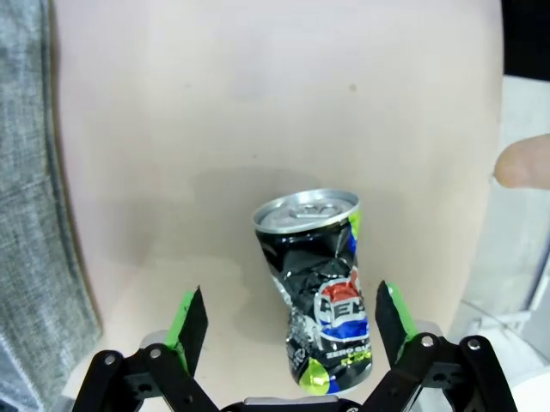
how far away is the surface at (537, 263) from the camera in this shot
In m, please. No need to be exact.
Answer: The surface at (537, 263) sits about 1.12 m away.
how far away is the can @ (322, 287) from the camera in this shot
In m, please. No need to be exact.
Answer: The can @ (322, 287) sits about 0.13 m away.
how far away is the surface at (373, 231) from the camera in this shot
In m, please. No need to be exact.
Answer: The surface at (373, 231) sits about 0.17 m away.
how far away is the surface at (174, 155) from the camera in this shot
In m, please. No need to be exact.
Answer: The surface at (174, 155) sits about 0.17 m away.
